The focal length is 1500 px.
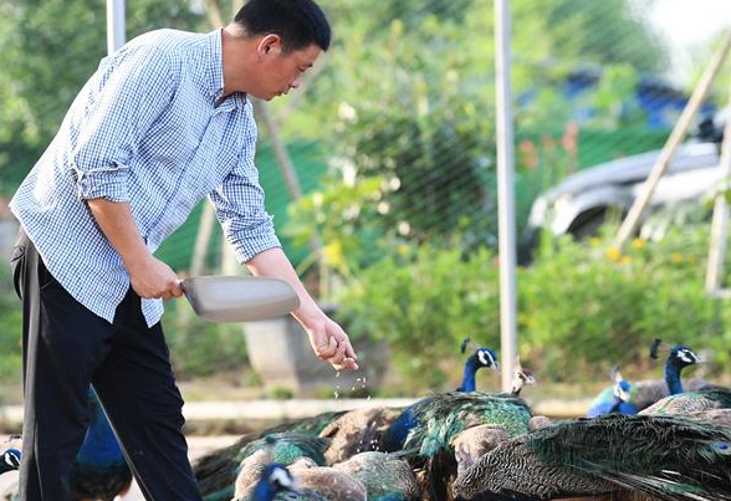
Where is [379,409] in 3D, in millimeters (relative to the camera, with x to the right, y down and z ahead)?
(57, 637, 6017)

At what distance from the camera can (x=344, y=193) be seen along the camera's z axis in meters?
10.2

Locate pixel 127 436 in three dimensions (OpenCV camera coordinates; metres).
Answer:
(-0.72, 0.57, 4.59)

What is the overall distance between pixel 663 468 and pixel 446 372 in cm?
526

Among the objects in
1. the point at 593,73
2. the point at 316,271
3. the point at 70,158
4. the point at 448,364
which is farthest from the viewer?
the point at 593,73

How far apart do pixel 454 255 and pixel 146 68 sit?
5783mm

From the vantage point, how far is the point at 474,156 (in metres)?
11.0

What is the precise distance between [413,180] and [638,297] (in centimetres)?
221

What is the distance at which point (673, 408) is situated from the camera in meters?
5.66

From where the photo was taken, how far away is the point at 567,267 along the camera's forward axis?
957 centimetres

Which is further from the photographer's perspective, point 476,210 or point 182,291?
point 476,210

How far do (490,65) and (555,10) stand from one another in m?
7.40

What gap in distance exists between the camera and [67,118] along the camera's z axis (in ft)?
14.3

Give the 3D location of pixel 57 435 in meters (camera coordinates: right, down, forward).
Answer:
(-0.90, 0.54, 4.45)

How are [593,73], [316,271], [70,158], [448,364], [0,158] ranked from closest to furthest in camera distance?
[70,158] < [448,364] < [316,271] < [0,158] < [593,73]

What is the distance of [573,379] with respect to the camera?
947cm

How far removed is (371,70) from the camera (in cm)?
1558

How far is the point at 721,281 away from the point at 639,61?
22949 mm

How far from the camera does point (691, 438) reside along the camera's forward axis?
451 cm

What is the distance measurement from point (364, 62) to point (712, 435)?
32.1 ft

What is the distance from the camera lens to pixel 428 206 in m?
10.9
